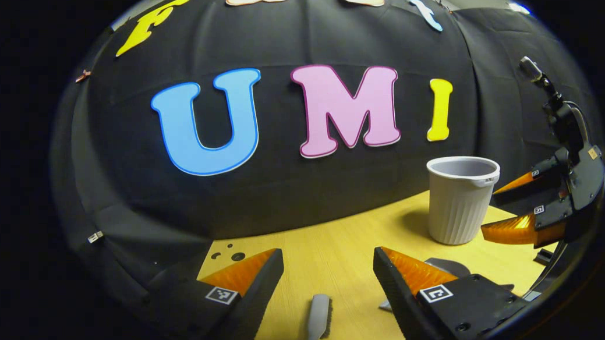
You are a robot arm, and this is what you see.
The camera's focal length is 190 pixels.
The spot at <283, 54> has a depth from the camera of 385 mm.
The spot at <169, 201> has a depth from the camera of 439 mm.
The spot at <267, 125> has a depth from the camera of 444 mm.
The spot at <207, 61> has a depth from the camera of 347 mm.
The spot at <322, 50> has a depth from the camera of 399 mm.
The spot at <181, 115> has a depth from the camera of 373 mm.
